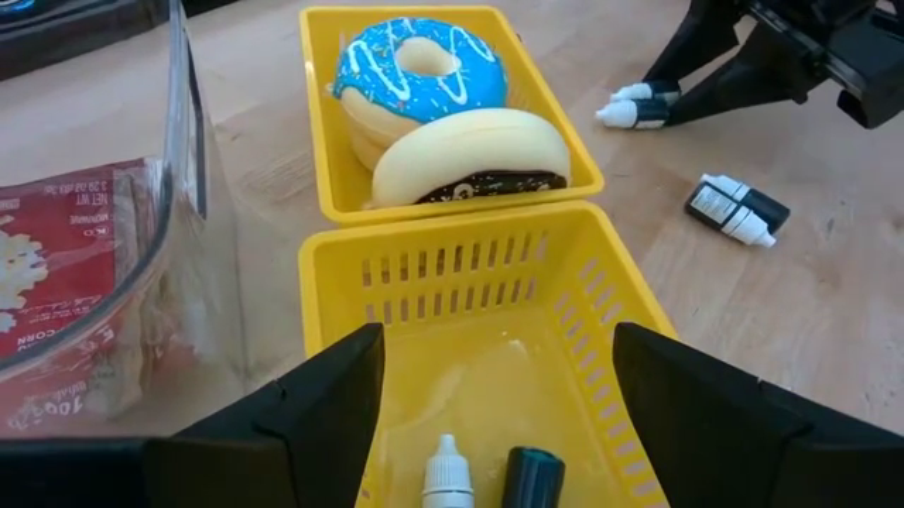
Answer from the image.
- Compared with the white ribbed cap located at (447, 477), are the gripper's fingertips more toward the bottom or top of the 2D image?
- top
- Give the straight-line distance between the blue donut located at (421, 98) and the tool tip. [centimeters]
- roughly 12.7 centimeters
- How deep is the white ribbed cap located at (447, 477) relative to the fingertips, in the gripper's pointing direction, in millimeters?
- roughly 19 millimeters
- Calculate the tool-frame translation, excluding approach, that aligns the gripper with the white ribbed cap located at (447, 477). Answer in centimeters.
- left: 1.3 centimeters, down: 6.3 centimeters
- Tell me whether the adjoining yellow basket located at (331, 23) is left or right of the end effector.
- left
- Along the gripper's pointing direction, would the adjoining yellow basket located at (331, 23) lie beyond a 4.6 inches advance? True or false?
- true
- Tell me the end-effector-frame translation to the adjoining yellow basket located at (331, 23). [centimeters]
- left: 7.7 centimeters, up: 9.1 centimeters, forward: 17.2 centimeters
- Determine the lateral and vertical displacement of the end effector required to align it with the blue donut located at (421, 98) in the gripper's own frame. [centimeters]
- left: 2.5 centimeters, up: 5.4 centimeters
